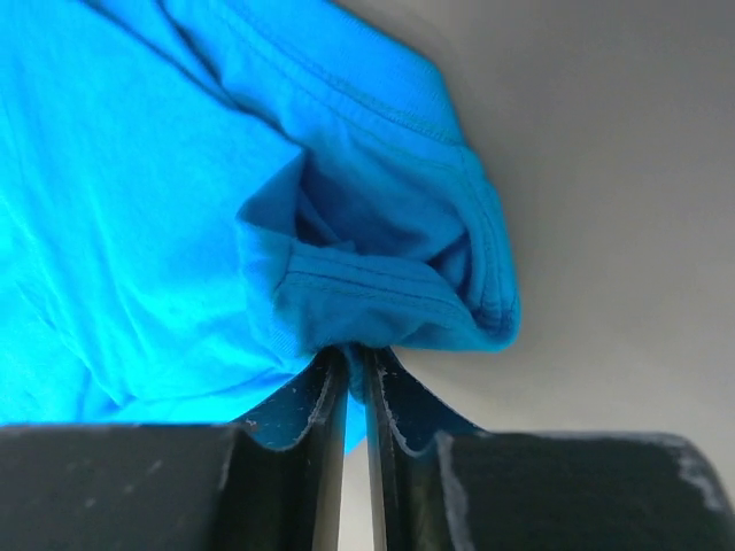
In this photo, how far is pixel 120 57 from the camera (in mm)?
131

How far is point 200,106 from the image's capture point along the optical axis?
12.6 cm

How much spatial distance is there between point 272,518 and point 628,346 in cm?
10.2

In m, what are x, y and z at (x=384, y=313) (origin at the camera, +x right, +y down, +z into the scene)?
(0.005, 0.010, 0.124)

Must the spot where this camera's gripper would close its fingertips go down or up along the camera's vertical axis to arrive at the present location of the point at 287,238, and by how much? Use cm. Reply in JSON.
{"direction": "up", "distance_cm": 3.1}

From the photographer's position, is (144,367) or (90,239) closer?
(90,239)

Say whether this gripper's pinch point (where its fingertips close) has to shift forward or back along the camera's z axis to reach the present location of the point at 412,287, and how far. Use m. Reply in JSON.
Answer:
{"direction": "back", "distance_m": 0.029}

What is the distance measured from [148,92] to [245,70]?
0.116 feet

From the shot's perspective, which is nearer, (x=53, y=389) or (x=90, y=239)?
(x=90, y=239)

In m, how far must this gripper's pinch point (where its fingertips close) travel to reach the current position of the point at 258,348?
0.039

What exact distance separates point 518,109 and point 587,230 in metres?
0.033

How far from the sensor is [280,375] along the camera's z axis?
0.555 ft

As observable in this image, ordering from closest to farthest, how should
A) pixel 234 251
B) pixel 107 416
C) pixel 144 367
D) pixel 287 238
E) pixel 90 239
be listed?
1. pixel 287 238
2. pixel 234 251
3. pixel 90 239
4. pixel 144 367
5. pixel 107 416

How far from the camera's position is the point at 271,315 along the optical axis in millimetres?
127

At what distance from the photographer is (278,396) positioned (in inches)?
3.59

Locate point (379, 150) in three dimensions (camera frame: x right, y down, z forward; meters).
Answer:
(0.003, -0.032, 0.111)

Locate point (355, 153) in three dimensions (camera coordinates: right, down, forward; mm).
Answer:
(-3, -32, 115)

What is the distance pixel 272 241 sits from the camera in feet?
0.398

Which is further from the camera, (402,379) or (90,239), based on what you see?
(90,239)

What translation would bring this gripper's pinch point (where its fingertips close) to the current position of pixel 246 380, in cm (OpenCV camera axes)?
(-4.4, 2.0, 2.9)

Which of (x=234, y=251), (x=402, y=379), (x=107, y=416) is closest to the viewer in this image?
(x=402, y=379)

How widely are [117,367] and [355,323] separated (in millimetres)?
150

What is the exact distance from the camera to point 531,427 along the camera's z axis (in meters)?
0.138

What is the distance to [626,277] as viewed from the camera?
10.7 centimetres

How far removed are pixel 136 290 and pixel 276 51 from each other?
0.369 ft

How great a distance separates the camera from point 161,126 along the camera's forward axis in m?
0.136

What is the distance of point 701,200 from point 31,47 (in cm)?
19.3
